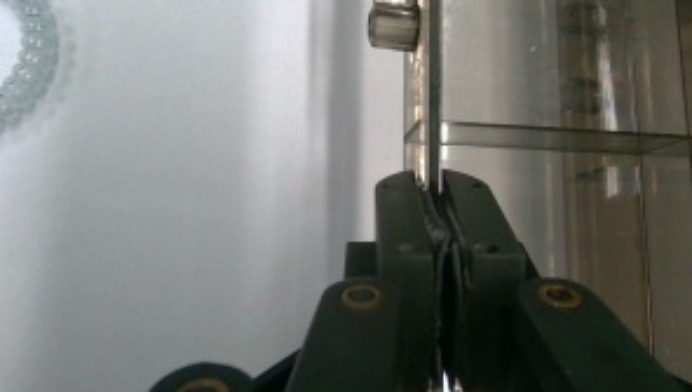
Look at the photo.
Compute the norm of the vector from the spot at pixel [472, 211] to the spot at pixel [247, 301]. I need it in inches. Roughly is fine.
Around 4 inches.
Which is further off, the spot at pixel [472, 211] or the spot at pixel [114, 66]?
The spot at pixel [114, 66].
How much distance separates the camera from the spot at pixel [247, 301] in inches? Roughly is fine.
Around 6 inches.
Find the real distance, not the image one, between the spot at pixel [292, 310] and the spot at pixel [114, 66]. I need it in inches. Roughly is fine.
Around 4 inches.
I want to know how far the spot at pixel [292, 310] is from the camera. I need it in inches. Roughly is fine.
Around 6 inches.
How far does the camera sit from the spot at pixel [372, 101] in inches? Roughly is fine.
Around 7 inches.
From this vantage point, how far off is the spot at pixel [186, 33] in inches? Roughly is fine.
Around 6 inches.
